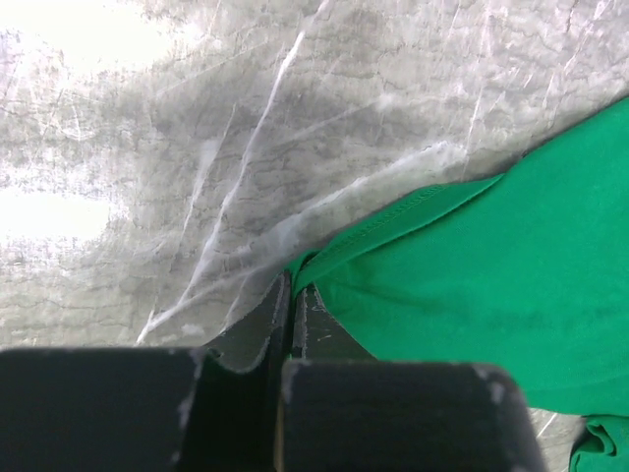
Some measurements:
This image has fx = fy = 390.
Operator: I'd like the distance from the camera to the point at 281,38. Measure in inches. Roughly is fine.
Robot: 5 inches
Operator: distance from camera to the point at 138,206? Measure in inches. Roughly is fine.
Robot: 5 inches
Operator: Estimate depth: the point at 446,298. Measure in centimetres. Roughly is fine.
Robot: 19 centimetres
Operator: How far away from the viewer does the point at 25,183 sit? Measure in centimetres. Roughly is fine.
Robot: 12 centimetres
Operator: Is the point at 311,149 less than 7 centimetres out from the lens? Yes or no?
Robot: No
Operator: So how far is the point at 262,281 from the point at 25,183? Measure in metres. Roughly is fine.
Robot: 0.09 metres
